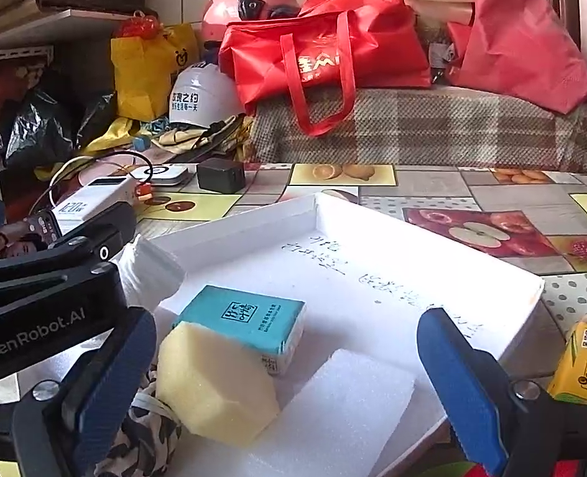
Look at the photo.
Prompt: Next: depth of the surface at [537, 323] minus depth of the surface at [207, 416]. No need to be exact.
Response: ~102 mm.

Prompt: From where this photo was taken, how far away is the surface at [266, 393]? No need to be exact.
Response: ~173 mm.

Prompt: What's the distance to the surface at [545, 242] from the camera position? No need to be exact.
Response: ~348 mm.

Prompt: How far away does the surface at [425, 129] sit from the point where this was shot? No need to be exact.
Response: ~666 mm.

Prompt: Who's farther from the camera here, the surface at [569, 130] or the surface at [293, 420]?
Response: The surface at [569, 130].

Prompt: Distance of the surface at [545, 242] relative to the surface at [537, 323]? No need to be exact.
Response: ~145 mm.

